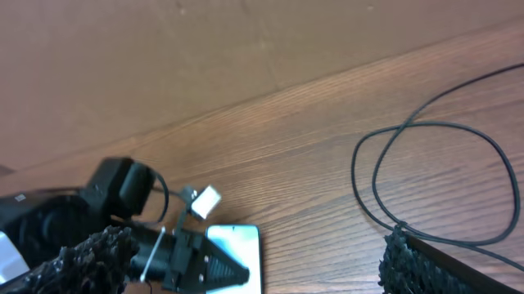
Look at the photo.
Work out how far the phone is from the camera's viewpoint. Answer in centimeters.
I'd say 36.9 centimetres.

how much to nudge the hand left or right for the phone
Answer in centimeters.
About 3.5 centimetres to the left.

